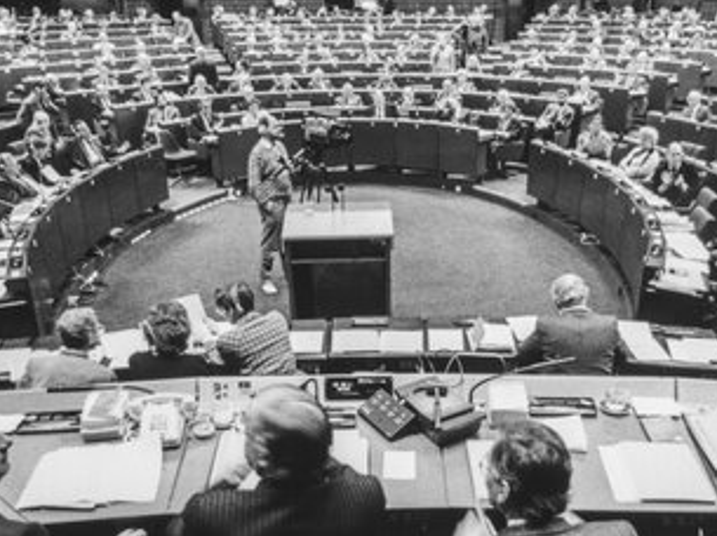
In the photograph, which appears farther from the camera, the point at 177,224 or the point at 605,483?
the point at 177,224

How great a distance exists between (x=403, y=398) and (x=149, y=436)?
104cm

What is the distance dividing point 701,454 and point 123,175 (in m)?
8.07

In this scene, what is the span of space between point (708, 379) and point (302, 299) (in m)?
3.92

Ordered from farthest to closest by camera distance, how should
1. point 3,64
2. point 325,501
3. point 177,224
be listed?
point 3,64, point 177,224, point 325,501

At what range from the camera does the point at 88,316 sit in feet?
12.3

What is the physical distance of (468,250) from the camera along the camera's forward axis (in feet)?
29.2

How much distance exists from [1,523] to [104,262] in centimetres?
696

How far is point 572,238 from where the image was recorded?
9.39 meters

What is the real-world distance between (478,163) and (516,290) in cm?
431

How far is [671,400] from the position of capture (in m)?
3.19

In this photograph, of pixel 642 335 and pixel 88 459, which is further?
pixel 642 335

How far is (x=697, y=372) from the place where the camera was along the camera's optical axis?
384 cm

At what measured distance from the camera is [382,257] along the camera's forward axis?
659 cm

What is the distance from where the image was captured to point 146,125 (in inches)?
478

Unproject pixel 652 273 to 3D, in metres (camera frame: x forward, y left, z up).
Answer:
(6.21, -2.37, -0.08)

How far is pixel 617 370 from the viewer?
13.2ft

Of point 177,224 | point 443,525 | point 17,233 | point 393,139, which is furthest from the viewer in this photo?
point 393,139

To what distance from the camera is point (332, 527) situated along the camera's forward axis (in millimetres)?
2009

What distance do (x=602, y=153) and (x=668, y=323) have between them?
452 centimetres

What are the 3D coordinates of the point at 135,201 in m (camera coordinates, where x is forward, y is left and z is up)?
(9.77, 2.91, 0.83)

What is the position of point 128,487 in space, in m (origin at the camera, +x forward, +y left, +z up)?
(2.61, 0.83, -0.79)

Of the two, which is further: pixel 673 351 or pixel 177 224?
pixel 177 224
